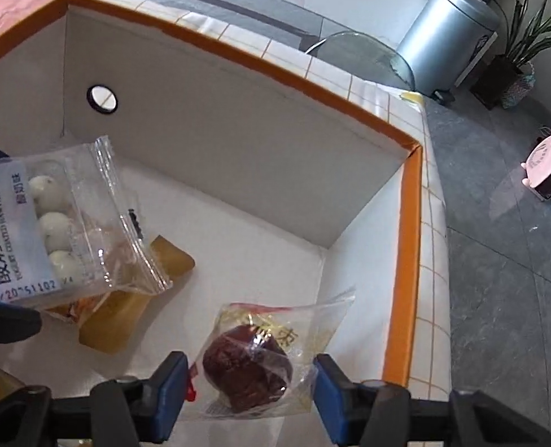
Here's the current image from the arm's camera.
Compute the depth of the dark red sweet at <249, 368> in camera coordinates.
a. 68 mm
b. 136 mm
b
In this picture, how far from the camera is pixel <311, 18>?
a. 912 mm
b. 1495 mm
b
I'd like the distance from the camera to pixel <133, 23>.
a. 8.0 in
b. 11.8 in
a
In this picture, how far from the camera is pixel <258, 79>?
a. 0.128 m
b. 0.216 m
b
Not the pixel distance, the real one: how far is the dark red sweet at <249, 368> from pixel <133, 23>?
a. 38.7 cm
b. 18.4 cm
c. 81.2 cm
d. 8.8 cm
b
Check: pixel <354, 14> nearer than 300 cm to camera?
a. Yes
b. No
a
